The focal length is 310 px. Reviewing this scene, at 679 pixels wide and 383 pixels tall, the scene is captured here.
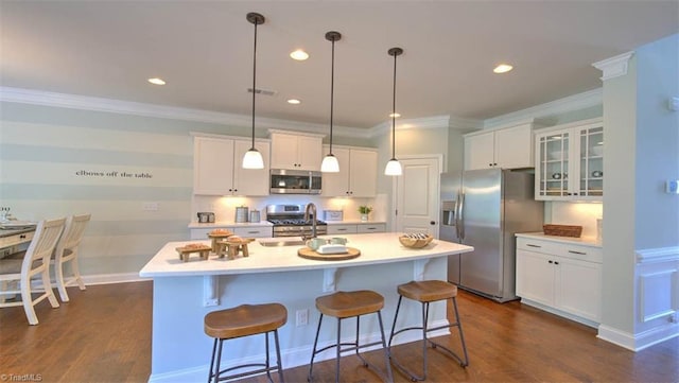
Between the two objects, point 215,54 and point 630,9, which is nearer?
point 630,9

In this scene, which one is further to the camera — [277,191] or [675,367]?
[277,191]

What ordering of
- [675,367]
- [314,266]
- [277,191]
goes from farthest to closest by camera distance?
[277,191]
[675,367]
[314,266]

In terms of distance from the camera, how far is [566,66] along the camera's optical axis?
2928 millimetres

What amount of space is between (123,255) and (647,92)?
6.29 metres

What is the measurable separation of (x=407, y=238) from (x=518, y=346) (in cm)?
141

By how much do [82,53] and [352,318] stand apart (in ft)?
11.2

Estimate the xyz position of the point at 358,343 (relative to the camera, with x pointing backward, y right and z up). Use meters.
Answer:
(-2.51, 0.15, -1.24)

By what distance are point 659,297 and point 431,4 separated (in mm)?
3301

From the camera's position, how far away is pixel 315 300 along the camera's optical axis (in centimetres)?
236

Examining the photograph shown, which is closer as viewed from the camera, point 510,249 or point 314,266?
point 314,266

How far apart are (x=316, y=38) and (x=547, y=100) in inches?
127

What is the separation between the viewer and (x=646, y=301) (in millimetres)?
2713

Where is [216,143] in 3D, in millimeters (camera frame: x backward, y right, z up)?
(-4566, -1824, 711)

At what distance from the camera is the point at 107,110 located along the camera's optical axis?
4277mm

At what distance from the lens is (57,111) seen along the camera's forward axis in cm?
409

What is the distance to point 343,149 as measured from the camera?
5.38 metres

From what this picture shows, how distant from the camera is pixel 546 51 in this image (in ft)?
8.66

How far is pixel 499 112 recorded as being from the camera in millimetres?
4582

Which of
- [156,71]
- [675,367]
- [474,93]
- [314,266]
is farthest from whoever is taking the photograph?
[474,93]

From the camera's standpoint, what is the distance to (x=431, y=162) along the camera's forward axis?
4.88m

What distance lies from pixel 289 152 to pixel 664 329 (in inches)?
187

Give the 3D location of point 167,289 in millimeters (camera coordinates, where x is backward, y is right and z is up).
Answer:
(-2051, -1152, -652)
